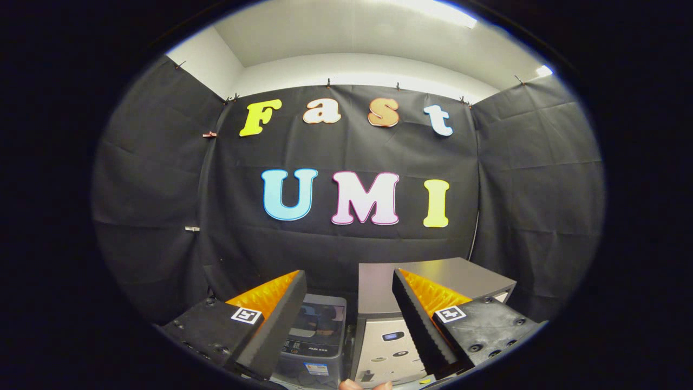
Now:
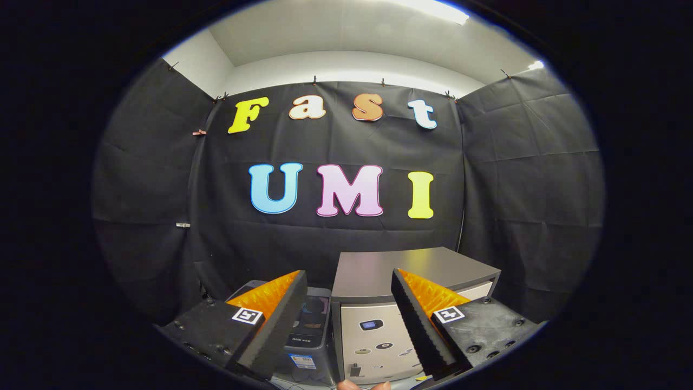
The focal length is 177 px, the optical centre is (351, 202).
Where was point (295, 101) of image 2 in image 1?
[309, 104]
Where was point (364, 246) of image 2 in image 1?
[378, 255]
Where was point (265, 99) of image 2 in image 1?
[278, 102]
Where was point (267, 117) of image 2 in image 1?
[280, 120]
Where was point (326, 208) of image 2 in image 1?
[341, 216]
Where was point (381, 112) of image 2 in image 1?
[397, 117]
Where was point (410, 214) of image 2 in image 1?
[426, 223]
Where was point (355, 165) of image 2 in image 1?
[372, 172]
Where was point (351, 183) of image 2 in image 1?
[367, 191]
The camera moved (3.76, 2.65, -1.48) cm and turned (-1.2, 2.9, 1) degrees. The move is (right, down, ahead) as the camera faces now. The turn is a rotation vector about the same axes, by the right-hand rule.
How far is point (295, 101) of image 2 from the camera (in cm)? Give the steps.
Same point in image 1: (309, 104)
Lens distortion: too large to triangulate
Estimated depth ~ 92.8 cm
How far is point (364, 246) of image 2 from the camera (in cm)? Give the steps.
Same point in image 1: (378, 255)
Lens distortion: too large to triangulate
Estimated depth ~ 92.7 cm
